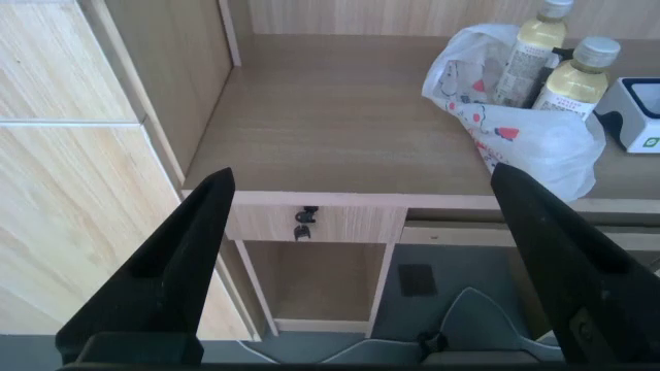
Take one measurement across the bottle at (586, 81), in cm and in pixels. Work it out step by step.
True size ≈ 5.9 cm
Endpoints: (558, 66), (604, 91)
Size in pixels = √((604 − 558)² + (91 − 66)²) = 52 px
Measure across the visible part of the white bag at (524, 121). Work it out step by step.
True size ≈ 30.3 cm
Endpoints: (450, 39), (586, 191)
Size in pixels = √((586 − 450)² + (191 − 39)²) = 204 px
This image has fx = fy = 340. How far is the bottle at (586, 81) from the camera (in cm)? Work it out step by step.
Distance from the camera = focal length × true size ÷ size in pixels = 340 × 5.9 ÷ 52 = 38.6 cm
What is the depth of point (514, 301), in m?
1.039
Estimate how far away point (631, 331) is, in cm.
6.9
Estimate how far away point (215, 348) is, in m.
0.953
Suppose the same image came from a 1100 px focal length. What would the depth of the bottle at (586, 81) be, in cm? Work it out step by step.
Distance from the camera = focal length × true size ÷ size in pixels = 1100 × 5.9 ÷ 52 = 124.8 cm
